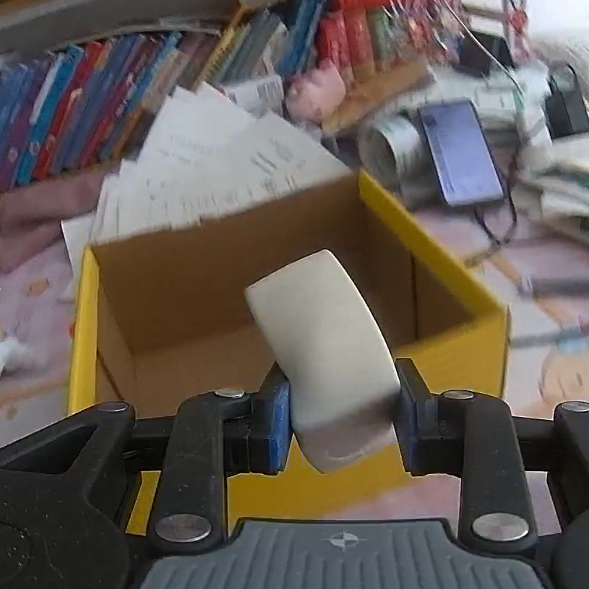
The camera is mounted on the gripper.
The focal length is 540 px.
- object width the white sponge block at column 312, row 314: 2.4 centimetres
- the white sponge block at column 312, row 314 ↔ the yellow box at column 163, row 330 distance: 36.2 centimetres
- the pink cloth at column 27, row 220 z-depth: 66.0 centimetres
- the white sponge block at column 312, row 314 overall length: 5.3 centimetres
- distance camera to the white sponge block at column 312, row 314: 13.1 centimetres
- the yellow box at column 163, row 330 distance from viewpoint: 45.6 centimetres
